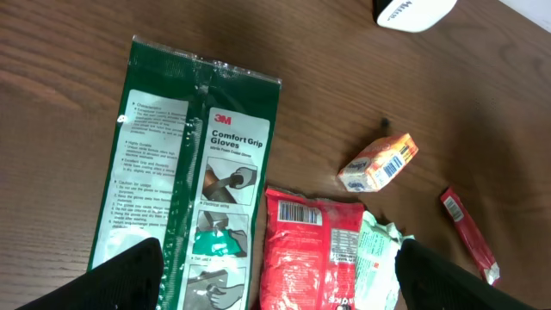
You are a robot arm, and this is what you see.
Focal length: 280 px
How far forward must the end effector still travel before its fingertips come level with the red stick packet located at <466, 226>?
Around 22.0 cm
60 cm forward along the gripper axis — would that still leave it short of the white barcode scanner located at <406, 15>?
No
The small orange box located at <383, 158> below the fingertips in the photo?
No
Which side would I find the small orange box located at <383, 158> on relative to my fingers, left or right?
Right
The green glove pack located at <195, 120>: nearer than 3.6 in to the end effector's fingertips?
No
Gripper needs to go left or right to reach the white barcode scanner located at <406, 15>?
Right
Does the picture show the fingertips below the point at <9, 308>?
No
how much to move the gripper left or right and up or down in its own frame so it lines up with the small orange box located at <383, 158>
Right by 10.7 cm / down by 5.4 cm
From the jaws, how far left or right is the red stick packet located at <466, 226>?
Right by 25.2 cm
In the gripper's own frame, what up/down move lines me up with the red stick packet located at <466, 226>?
Down by 17.5 cm
